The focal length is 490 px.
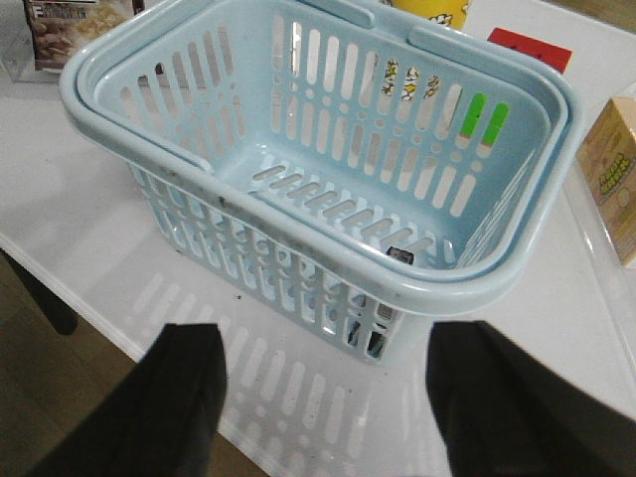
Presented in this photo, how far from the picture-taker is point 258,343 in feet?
1.352

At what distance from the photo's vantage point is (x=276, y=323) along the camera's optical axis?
1.388 ft

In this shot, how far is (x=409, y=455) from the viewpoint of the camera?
0.367 m

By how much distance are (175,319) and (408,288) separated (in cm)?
25.3

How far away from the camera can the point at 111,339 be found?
1.347 ft

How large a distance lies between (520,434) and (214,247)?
0.332 meters

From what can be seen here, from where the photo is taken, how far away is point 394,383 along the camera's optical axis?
1.307ft

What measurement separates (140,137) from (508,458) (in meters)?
0.273

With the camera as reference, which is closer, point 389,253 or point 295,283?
point 295,283

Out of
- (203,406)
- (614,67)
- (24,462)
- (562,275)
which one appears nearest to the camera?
(203,406)

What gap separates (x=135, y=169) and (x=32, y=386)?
103.9 cm

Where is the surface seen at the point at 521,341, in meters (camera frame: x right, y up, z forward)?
(0.180, -0.100, 0.429)

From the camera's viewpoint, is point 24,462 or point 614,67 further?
point 24,462

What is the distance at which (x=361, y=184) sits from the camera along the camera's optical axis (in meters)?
0.507

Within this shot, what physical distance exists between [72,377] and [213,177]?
1.095 meters

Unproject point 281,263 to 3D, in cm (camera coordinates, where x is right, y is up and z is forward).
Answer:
(-2.3, -2.6, 33.8)

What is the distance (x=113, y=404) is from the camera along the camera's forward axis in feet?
0.275

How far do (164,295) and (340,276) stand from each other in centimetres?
23.5

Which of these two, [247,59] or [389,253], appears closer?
[389,253]

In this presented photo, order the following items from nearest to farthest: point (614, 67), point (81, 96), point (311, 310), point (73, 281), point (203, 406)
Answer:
point (203, 406), point (81, 96), point (311, 310), point (73, 281), point (614, 67)

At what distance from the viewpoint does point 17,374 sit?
1160mm

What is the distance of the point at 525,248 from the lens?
0.835ft

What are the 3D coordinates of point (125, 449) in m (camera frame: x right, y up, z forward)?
(-0.028, -0.033, 0.074)
